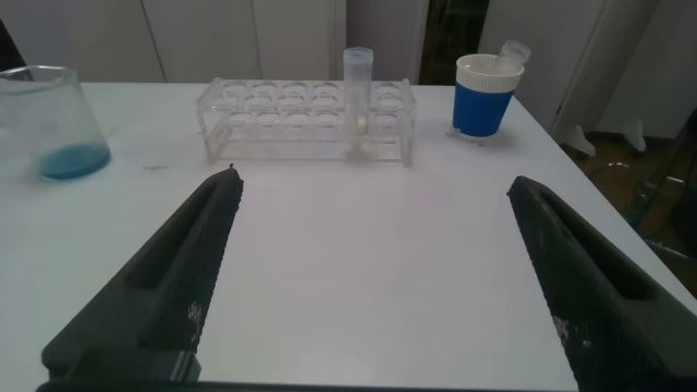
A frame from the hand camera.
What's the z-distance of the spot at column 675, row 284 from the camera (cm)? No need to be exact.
It's about 28 cm away.
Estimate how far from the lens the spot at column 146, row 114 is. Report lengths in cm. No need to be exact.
That's 52 cm.
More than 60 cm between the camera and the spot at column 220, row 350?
No
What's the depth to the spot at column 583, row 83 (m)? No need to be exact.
Around 1.46 m.
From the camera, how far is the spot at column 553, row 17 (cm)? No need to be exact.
It's 134 cm away.
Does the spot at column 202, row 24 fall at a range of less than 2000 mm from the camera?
Yes
